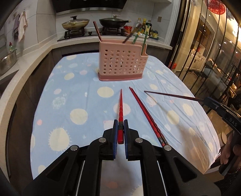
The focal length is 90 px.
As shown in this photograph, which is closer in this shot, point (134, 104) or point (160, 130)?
point (160, 130)

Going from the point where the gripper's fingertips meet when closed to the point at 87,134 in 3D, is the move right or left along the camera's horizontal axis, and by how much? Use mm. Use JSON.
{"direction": "left", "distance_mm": 79}

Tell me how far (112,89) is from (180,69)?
8.988 feet

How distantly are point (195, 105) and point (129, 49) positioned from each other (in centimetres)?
37.4

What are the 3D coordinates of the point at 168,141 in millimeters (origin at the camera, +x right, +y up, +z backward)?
(128, -118, -206)

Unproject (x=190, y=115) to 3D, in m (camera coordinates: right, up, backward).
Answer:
(0.268, -0.067, -0.281)

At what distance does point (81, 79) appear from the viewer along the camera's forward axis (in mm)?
328

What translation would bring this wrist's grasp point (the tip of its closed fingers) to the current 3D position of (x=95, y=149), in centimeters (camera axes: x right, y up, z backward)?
(-1.9, -0.5, 6.9)

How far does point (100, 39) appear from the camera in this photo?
26.1 centimetres

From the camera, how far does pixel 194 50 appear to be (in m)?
2.037

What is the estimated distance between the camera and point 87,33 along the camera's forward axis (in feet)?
2.524

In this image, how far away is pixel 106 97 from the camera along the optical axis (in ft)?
0.933

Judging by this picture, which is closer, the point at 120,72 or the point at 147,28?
the point at 120,72

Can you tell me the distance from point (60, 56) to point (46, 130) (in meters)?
0.742

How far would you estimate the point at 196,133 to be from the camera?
22.6cm

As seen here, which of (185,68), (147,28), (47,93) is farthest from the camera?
(185,68)

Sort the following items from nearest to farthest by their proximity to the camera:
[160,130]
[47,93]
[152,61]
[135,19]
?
[160,130], [47,93], [152,61], [135,19]

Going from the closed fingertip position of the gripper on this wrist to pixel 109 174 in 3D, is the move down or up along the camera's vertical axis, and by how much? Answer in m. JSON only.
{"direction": "down", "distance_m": 0.123}

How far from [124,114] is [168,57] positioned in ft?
3.808

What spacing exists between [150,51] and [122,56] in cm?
80.6

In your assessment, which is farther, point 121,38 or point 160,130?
point 121,38

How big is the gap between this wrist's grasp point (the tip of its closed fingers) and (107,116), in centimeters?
11.4

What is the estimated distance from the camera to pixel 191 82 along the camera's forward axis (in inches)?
83.40

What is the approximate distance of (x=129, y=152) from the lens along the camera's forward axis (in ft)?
0.203

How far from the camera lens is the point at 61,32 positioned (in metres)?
0.842

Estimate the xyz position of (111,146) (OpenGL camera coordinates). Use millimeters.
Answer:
(-8, -40, -69)

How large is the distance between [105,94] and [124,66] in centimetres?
11.8
